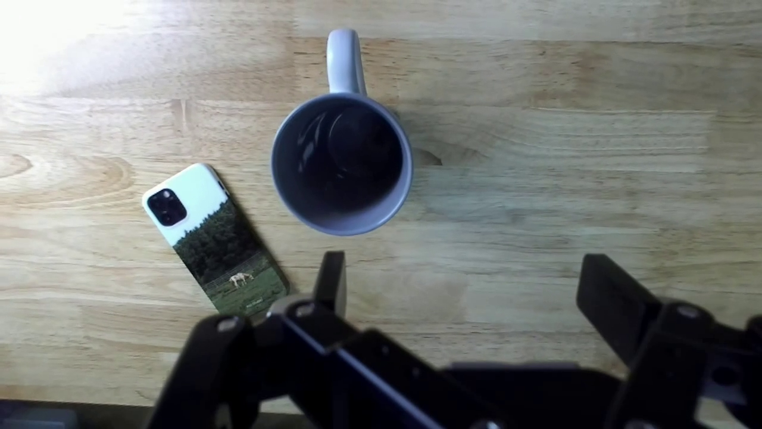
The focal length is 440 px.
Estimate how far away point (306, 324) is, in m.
0.109
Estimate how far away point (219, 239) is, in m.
0.401
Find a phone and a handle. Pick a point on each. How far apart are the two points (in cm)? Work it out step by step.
Phone: at (218, 243), depth ~ 40.3 cm
Handle: at (344, 63), depth ~ 25.8 cm
Gap across the image ~ 17.4 cm
Depth gap = 40.3 - 25.8 = 14.5 cm
Straight-line distance = sqrt(gap across the image**2 + depth gap**2) = sqrt(17.4**2 + 14.5**2) = 22.6 cm
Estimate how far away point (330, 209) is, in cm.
29.5
